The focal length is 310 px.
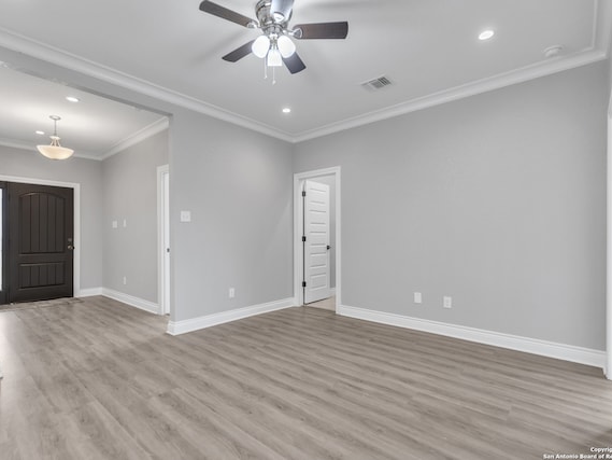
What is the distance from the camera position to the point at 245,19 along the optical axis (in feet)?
6.83

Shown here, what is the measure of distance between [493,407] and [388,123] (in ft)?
11.1

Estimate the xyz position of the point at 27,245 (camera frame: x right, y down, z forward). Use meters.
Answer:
(-5.15, 0.28, 5.47)

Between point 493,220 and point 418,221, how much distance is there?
2.64 feet

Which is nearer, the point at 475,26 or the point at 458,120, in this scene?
the point at 475,26

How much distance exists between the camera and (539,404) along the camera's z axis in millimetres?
2257

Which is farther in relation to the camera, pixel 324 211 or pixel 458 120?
pixel 324 211

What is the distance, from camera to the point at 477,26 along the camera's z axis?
2.56 metres

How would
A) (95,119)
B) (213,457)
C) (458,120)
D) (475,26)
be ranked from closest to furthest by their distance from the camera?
(213,457), (475,26), (458,120), (95,119)

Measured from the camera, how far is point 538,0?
231 centimetres

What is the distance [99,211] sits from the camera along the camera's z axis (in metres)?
6.27

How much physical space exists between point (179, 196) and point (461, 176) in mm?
3387

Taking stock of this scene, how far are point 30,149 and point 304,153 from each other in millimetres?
5095

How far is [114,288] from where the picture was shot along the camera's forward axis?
580cm

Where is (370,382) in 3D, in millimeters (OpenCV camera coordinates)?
(517, 1241, 2542)

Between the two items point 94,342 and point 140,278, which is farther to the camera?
point 140,278

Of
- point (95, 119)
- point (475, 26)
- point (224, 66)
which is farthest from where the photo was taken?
point (95, 119)

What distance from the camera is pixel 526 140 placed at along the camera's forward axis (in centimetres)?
328

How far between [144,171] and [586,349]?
6.05 metres

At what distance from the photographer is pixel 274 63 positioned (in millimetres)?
2356

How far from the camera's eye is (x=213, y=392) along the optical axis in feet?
7.69

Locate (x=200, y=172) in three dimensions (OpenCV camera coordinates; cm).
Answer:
(-140, -75, 402)

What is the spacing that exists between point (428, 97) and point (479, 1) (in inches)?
62.2
